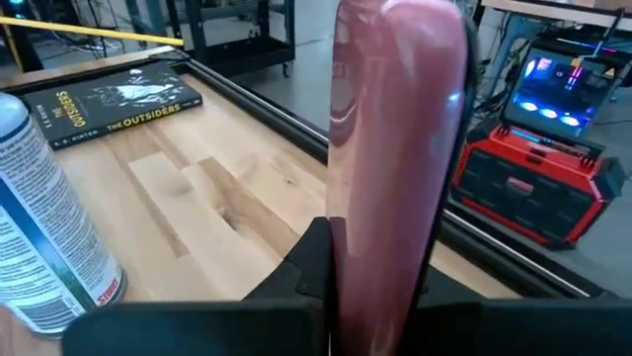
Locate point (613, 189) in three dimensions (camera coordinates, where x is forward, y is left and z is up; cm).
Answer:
(111.0, -104.1, -3.4)

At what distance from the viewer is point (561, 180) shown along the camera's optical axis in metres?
1.145

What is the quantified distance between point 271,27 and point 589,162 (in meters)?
2.879

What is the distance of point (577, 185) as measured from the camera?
43.90 inches

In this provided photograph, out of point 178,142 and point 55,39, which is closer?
point 178,142

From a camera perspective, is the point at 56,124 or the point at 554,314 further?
the point at 56,124

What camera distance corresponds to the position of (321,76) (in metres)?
2.827

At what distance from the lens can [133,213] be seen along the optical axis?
1.089 ft

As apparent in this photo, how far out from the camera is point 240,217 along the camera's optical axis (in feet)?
1.085

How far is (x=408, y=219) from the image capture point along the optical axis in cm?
5.1

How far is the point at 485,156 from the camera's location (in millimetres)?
1306

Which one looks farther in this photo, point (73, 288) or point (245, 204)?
point (245, 204)

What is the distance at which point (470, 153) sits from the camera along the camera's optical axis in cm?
134.6

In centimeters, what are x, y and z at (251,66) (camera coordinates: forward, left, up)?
(251.9, 49.4, 88.2)

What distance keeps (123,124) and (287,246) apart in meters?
0.324

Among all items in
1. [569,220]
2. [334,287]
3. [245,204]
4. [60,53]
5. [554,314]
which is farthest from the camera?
[60,53]

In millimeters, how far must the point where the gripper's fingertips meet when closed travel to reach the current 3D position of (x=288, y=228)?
215

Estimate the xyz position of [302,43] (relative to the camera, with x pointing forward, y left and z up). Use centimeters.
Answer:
(352.0, 12.8, 149.3)

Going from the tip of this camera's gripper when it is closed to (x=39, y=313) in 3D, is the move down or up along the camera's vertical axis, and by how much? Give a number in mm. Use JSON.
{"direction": "down", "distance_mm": 66}

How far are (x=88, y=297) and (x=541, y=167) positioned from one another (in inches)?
54.53

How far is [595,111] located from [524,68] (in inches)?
18.06

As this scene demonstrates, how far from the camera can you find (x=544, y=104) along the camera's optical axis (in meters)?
2.010

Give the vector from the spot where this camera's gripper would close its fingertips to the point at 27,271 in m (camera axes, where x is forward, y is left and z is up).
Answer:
(0.070, 0.172, -0.033)

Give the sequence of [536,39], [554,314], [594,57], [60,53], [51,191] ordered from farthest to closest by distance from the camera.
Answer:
[60,53], [536,39], [594,57], [51,191], [554,314]

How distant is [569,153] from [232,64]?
83.29 inches

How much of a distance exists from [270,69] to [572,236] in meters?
2.507

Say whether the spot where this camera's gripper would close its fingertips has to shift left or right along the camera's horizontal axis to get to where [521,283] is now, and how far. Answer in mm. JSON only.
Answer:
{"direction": "right", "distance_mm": 160}
